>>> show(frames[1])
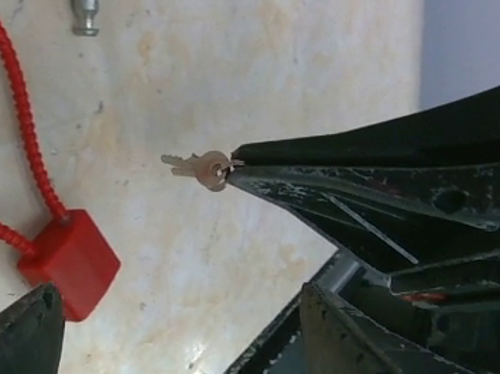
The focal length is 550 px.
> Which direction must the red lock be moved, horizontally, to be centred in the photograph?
right
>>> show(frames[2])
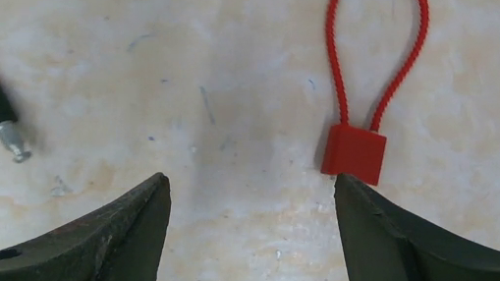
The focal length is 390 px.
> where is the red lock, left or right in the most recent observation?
right
